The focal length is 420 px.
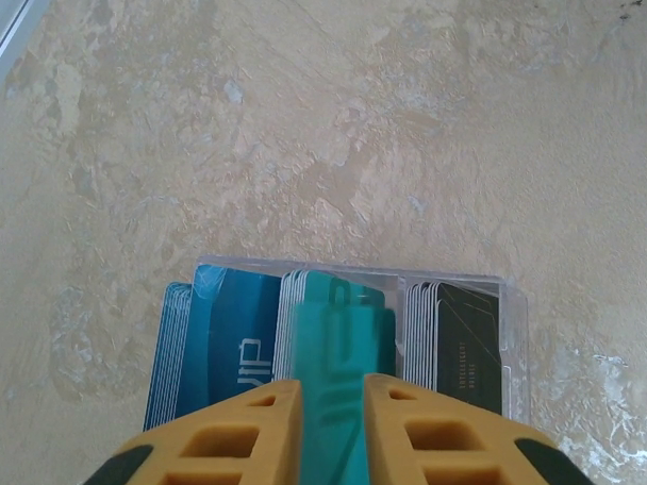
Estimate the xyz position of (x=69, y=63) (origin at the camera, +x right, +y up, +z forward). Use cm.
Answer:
(-15.8, 11.1, 25.6)

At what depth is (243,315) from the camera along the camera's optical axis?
0.428 feet

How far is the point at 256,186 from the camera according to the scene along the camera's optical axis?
21.0 cm

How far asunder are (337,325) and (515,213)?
0.104 metres

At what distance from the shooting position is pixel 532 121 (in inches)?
7.50

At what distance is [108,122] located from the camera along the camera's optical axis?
0.239m

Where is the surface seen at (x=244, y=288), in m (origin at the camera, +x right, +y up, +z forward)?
(-0.025, -0.015, 0.132)

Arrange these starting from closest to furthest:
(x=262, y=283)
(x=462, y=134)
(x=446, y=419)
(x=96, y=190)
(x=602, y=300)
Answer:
(x=446, y=419)
(x=262, y=283)
(x=602, y=300)
(x=462, y=134)
(x=96, y=190)

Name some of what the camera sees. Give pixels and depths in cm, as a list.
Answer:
- teal card (336, 340): 12.9 cm

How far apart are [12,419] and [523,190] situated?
0.270m

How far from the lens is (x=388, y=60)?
213mm

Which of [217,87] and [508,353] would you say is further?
[217,87]

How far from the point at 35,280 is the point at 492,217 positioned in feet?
0.776

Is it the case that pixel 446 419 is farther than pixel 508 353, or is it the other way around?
pixel 508 353

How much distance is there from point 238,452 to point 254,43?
8.61 inches

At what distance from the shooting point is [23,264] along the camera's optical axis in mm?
227

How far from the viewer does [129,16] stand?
0.837 ft

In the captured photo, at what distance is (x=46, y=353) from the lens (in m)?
0.212
